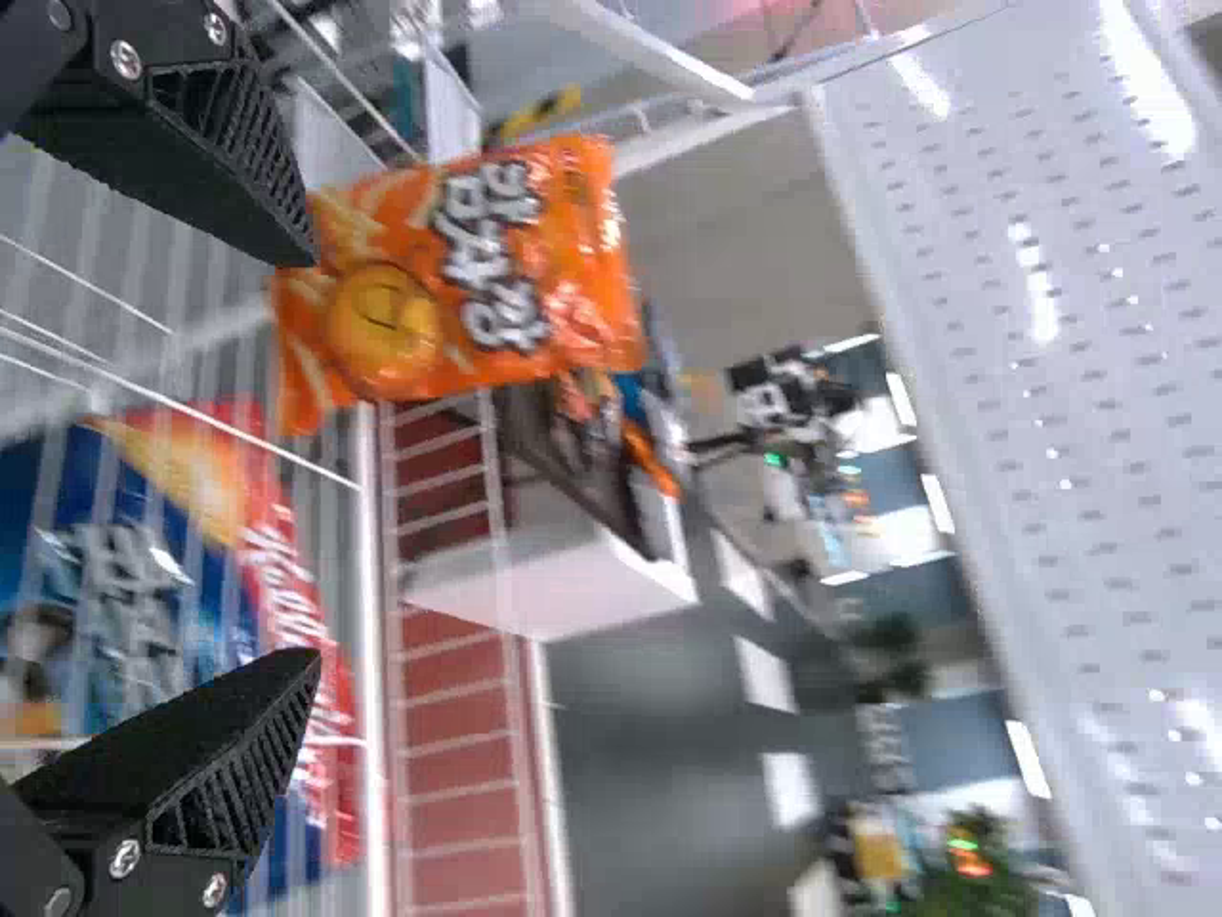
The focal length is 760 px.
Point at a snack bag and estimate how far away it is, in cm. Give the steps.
Location: (472, 272)
Endpoints: (278, 315), (623, 248)
Span in pixels = sqrt((623 - 278)^2 + (315 - 248)^2) = 351 px
Actual span ≈ 21.3 cm
Depth = focal length * actual span / span in pixels = 760 * 21.3 / 351 = 46.1 cm
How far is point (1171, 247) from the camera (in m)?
0.37
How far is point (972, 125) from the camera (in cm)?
42.6
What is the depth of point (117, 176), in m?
0.11
